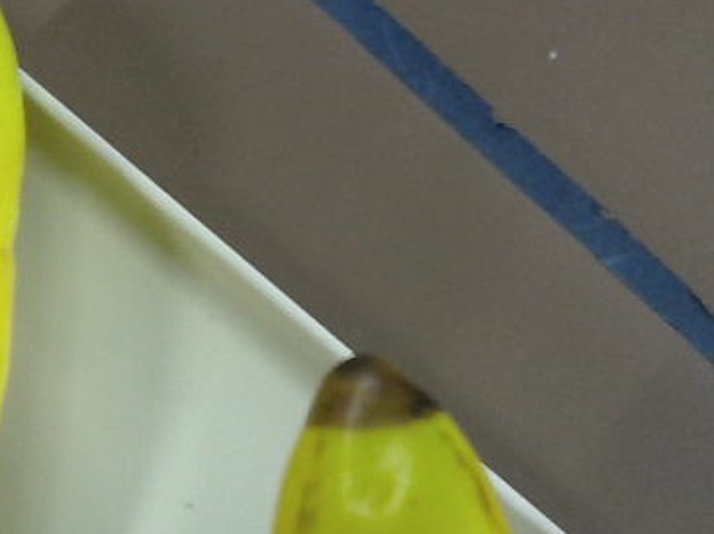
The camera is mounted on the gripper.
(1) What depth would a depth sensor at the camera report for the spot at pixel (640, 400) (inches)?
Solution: 8.3
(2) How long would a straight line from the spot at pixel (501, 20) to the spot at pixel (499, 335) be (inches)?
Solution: 2.9
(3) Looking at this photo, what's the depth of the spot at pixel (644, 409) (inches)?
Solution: 8.3
